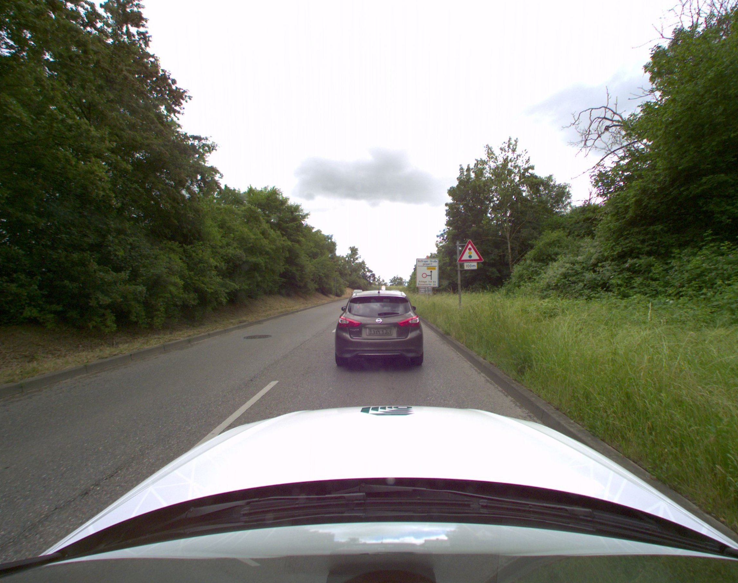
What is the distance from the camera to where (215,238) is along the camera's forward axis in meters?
13.2

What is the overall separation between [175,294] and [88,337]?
99.1 inches

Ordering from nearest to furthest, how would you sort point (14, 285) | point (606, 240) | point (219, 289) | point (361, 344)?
point (361, 344) → point (14, 285) → point (219, 289) → point (606, 240)

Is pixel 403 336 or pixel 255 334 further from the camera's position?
pixel 255 334

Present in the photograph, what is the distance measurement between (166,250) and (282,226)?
16619 millimetres

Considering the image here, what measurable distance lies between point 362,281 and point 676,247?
62328mm

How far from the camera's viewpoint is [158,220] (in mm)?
11592

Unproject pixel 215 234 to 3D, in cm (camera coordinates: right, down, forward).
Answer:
(-636, -233, 1337)

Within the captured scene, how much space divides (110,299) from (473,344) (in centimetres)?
909

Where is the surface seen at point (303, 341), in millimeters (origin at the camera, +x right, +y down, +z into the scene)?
(-1950, 1476, 9527)

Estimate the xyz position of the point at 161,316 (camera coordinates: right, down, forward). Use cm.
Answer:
(-724, 87, 1135)

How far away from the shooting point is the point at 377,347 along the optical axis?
5.83 meters

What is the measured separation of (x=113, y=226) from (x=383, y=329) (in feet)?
26.9

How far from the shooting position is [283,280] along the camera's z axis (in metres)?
25.8

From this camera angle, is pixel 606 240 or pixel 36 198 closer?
pixel 36 198

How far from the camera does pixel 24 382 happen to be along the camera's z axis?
16.6 ft

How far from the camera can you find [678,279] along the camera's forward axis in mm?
9754

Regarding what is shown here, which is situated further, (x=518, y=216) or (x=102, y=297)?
(x=518, y=216)

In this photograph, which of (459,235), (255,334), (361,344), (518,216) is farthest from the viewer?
(459,235)

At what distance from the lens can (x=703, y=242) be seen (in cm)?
1084

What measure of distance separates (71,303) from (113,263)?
1346 mm

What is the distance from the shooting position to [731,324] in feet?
15.0

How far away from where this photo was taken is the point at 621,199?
473 inches
